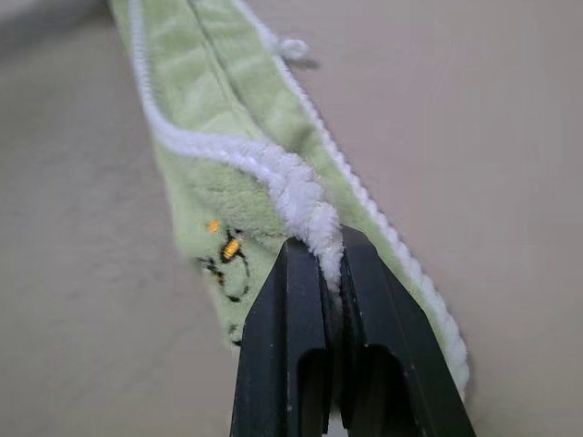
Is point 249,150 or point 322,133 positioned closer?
point 249,150

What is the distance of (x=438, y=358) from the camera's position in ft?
0.20

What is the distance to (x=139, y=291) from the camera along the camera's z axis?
0.539ft

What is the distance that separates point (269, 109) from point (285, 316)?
6.10 inches

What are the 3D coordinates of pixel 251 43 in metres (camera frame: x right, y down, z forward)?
(-0.025, -0.111, 0.229)

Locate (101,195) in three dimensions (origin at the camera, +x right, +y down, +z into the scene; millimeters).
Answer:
(-105, -13, 198)

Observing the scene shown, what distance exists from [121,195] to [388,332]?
0.18 meters

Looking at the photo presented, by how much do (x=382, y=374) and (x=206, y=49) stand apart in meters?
0.22

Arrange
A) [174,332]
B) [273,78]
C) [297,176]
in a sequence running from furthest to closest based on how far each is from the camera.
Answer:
1. [273,78]
2. [174,332]
3. [297,176]

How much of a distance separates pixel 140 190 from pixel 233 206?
0.313 feet

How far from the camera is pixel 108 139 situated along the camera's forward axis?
0.730 ft

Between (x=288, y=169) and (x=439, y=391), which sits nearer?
(x=439, y=391)

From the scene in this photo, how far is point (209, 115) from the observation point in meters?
0.18

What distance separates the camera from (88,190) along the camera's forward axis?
0.20 meters

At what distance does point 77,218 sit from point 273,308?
16.7cm

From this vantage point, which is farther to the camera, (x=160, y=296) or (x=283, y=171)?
(x=160, y=296)

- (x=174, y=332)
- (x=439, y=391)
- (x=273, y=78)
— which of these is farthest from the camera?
(x=273, y=78)

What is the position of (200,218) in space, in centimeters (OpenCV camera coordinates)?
(-3.6, 0.0, 14.5)

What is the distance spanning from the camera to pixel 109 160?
0.21 meters

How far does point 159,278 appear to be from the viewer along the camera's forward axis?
166 millimetres

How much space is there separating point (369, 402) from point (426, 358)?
13 mm

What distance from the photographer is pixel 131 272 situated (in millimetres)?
170

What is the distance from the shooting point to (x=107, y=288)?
167 millimetres
